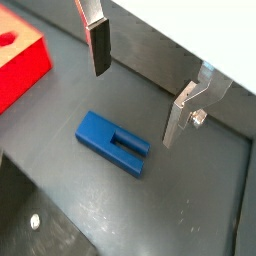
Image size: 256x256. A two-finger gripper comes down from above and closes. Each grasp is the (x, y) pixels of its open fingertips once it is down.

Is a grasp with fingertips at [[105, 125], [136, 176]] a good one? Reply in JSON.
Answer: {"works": false, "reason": "too_narrow"}

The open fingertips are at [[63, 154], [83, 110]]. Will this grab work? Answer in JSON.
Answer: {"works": false, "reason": "slips"}

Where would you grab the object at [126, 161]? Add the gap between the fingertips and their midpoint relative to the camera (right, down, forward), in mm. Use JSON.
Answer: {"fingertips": [[101, 167], [122, 123]], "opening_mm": 61, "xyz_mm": [-18, 17, 225]}

